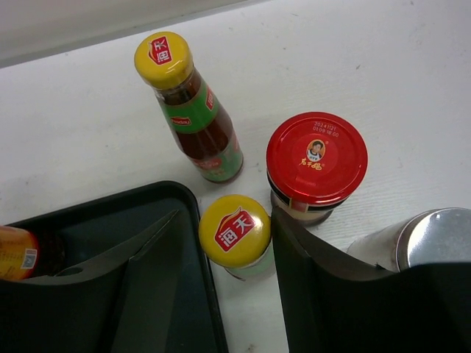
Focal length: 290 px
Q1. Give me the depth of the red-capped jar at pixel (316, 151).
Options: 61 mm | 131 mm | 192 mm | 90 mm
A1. 192 mm

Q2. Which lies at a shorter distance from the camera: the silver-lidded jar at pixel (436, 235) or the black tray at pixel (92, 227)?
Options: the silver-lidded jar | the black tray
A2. the silver-lidded jar

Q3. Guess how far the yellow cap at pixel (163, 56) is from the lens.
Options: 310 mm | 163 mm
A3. 163 mm

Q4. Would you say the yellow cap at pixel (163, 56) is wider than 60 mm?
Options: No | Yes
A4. No

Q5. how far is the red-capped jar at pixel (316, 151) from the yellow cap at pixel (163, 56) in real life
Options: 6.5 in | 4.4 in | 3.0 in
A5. 4.4 in

